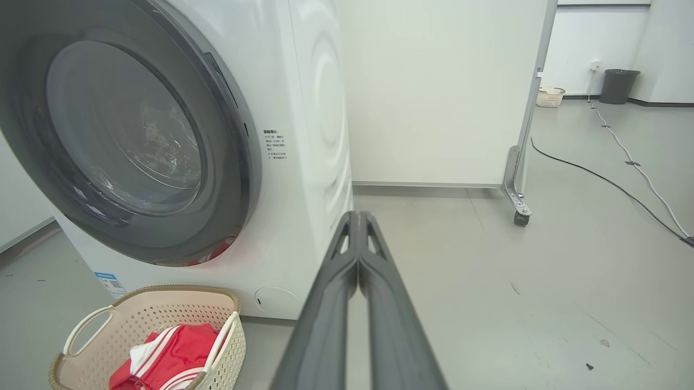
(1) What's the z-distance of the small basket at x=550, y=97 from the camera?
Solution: approximately 228.9cm
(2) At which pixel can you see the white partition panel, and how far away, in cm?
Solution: x=444, y=92, 84.8cm
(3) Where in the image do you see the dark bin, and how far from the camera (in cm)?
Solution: x=618, y=85, 230.5cm
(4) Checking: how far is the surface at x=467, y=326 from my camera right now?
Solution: approximately 58.5cm
